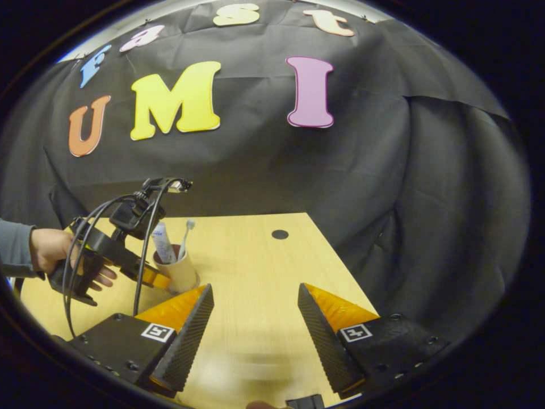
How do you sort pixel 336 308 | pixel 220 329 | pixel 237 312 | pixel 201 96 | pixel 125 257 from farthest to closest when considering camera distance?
pixel 201 96 → pixel 237 312 → pixel 220 329 → pixel 125 257 → pixel 336 308

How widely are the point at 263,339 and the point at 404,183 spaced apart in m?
0.77

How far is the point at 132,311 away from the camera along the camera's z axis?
24.6 centimetres

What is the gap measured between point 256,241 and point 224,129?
0.45 metres

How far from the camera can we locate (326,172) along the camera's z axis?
0.66 m

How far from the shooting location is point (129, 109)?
498mm

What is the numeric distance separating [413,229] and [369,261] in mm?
338

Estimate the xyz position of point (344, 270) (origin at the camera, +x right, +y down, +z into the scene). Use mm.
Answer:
(199, 201, 439)

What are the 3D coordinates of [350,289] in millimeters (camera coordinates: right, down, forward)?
(196, 233, 372)

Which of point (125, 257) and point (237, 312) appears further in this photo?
point (237, 312)

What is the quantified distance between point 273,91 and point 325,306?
0.67 metres

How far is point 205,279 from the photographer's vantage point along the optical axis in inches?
15.83

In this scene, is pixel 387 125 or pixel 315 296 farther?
pixel 387 125

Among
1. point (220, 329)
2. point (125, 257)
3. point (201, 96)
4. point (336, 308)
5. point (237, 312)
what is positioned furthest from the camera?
point (201, 96)

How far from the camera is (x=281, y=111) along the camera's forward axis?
0.55 meters

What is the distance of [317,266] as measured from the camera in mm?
463

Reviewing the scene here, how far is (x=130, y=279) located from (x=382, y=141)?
3.236 feet

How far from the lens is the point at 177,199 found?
0.66m

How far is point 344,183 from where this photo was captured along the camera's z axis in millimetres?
670

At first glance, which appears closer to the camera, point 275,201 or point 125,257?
point 125,257

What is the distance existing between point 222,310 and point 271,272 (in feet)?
0.57

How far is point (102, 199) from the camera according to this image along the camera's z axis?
0.61 m

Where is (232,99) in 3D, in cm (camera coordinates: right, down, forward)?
(-13.1, -41.9, 52.5)
